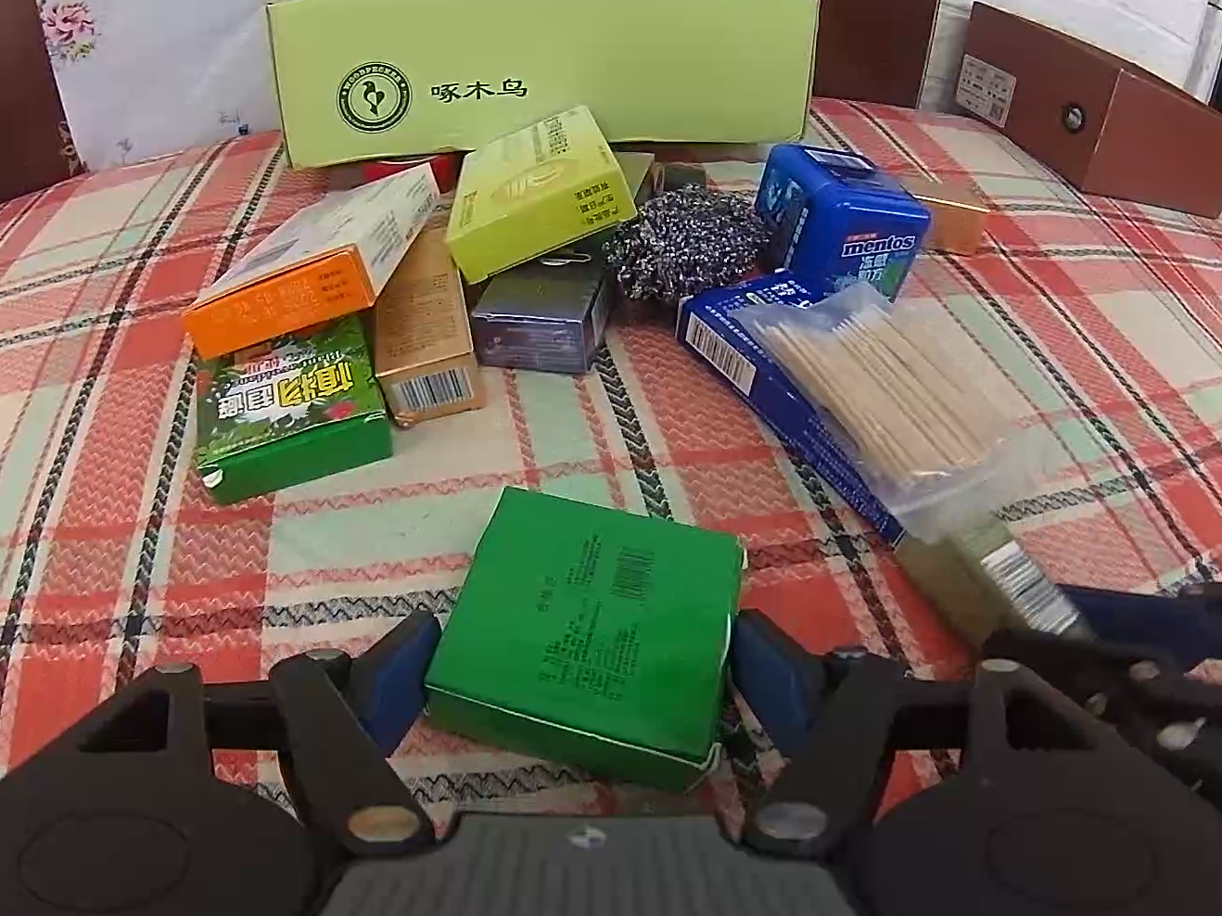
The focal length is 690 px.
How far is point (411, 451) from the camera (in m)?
0.209
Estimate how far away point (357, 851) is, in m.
0.054
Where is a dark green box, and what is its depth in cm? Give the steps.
Position in the image: (587, 632)
Endpoints: (454, 608), (723, 667)
Span in pixels = √((723 − 454)² + (667 − 608)²) = 275 px
Physical span ≈ 5.6 cm
Depth = focal length × physical span ÷ span in pixels = 690 × 5.6 ÷ 275 = 14.1 cm
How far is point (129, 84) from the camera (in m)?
0.354
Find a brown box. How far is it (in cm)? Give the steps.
Position in the image: (427, 369)
Endpoints: (374, 336), (468, 317)
Span in pixels = √((468 − 374)² + (336 − 317)²) = 96 px
Physical span ≈ 3.1 cm
Depth = focal length × physical span ÷ span in pixels = 690 × 3.1 ÷ 96 = 22.3 cm
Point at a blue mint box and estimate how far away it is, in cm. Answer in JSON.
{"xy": [834, 214], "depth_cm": 23.6}
